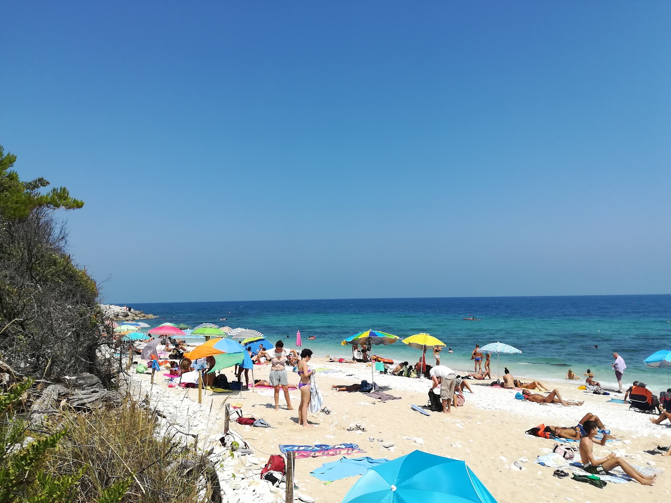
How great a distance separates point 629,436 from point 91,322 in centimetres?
1310

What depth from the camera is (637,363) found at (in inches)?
988

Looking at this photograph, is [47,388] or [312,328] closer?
[47,388]

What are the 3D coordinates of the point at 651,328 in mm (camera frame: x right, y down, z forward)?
(38346, 9377, 49062)

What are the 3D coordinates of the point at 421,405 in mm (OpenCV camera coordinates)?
(2641, 4760, 12469)

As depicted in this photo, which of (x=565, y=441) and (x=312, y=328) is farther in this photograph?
(x=312, y=328)

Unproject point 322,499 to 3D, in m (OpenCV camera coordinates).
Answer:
(-0.18, 3.44, 5.63)

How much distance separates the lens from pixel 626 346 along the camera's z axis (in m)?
33.5

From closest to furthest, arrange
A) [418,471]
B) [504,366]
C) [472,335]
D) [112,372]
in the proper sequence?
[418,471], [112,372], [504,366], [472,335]

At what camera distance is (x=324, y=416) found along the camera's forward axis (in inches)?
401

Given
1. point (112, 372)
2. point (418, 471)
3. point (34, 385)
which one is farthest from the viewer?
point (112, 372)

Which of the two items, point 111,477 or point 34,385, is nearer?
point 111,477

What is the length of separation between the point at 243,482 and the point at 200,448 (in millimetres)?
776

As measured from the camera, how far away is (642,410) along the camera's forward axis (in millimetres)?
13070

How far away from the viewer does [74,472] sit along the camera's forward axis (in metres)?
3.72

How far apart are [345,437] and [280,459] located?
2.66m

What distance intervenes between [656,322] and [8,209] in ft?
241

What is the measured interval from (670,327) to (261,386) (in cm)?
5827

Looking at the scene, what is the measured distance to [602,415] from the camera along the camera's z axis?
12453mm

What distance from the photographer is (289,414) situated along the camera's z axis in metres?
10.0

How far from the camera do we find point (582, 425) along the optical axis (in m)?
8.42

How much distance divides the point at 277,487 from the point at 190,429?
2.25 m

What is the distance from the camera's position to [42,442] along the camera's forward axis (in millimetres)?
2758
